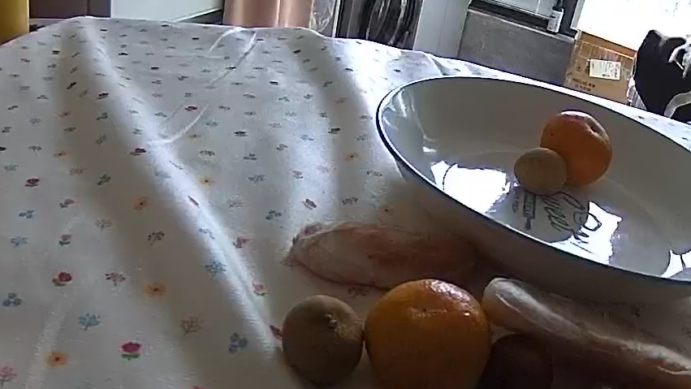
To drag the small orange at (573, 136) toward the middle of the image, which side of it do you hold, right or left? Left
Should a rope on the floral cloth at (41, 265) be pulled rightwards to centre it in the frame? Yes
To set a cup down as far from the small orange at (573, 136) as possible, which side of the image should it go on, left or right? Left
